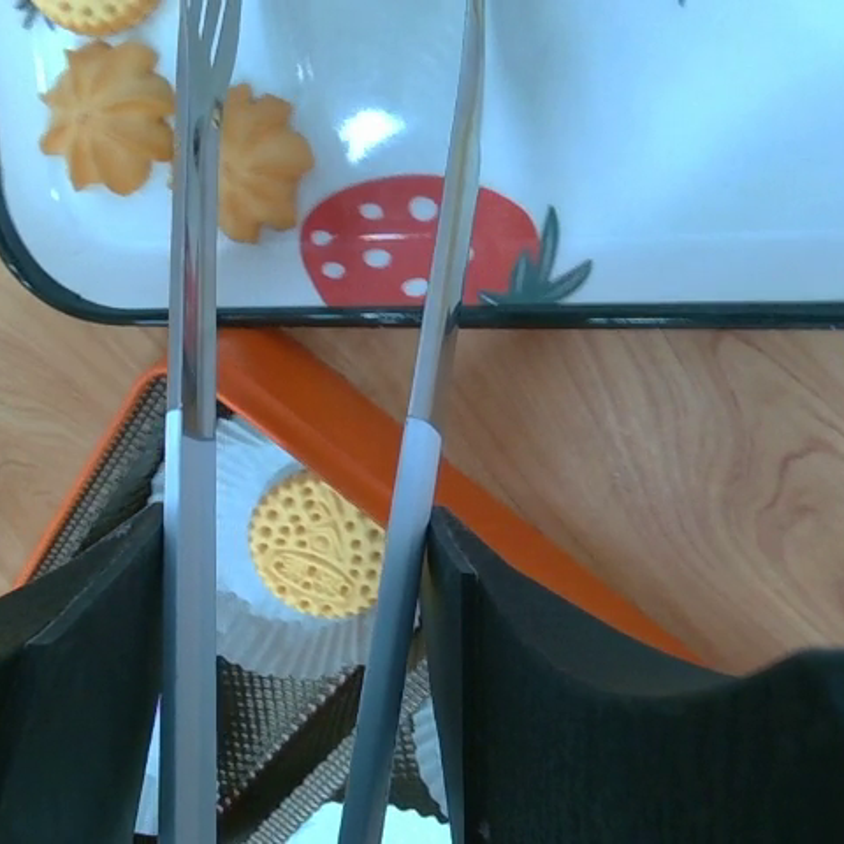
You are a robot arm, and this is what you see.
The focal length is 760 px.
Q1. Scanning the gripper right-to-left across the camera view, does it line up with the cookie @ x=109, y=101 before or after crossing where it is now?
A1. After.

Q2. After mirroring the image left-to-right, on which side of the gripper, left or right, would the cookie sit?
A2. Right.

